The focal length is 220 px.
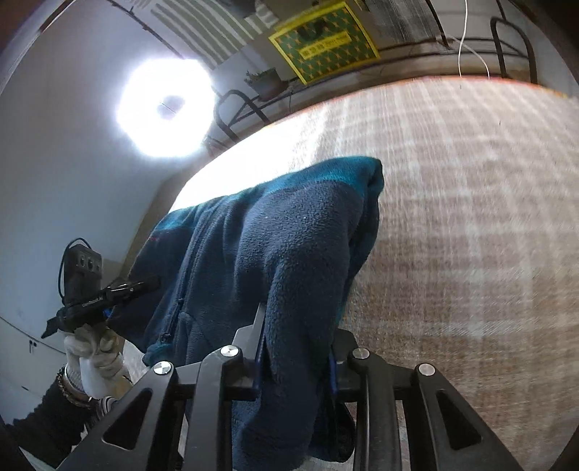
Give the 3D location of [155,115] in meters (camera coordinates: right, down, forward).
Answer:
(-0.440, -0.437, 0.517)

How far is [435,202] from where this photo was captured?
16.4cm

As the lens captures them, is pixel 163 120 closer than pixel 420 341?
No

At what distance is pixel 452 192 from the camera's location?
15.8 centimetres

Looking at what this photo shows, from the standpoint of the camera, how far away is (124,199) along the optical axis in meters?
2.00

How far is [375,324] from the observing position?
151 mm

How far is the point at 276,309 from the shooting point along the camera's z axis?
0.08 meters

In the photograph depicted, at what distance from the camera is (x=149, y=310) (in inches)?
8.75

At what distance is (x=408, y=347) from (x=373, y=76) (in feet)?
4.44

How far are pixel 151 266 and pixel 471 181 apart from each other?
359 mm

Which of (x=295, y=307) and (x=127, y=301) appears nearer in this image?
(x=295, y=307)

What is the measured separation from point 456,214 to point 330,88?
4.266ft

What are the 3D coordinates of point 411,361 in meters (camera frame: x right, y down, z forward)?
(0.082, 0.075, 0.123)

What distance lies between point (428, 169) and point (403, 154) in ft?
0.13

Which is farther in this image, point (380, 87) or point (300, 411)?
point (380, 87)

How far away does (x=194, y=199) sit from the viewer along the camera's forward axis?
52.6 cm

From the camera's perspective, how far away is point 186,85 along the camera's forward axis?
0.49 metres
